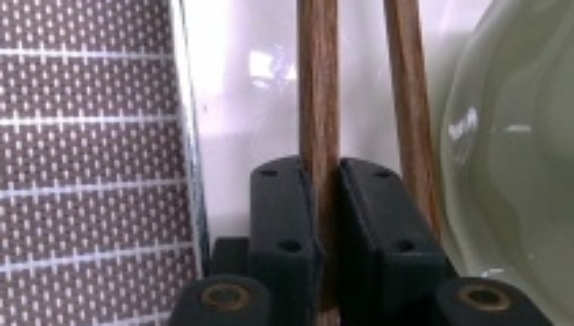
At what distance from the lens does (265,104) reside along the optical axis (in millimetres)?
125

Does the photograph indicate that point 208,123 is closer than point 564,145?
No

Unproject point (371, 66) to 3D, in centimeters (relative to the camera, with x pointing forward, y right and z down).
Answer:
(14.2, 2.0, -2.3)

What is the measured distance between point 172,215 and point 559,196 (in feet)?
0.223

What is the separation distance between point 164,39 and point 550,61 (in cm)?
7.1

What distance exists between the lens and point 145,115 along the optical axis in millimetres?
115

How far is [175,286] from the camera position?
11.1 centimetres

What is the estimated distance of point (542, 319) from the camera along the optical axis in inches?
2.69

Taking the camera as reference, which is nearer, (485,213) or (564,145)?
(564,145)

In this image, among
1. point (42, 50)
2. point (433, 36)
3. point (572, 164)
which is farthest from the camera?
point (433, 36)

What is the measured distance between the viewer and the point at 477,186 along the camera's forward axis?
0.110 meters

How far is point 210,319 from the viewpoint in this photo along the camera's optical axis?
6.7 cm

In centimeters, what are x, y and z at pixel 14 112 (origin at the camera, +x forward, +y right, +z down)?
(10.4, -4.8, -0.9)

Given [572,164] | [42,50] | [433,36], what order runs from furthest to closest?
1. [433,36]
2. [42,50]
3. [572,164]

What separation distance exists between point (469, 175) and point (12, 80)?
0.269ft

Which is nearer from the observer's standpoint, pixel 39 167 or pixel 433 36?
pixel 39 167

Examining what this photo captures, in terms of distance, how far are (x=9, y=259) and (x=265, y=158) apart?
5.1cm

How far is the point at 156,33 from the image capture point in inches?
4.72

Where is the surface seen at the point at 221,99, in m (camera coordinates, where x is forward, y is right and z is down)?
(0.121, -0.013, -0.013)

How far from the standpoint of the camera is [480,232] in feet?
0.352

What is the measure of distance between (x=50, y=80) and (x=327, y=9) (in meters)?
0.052

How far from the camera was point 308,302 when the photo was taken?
78mm
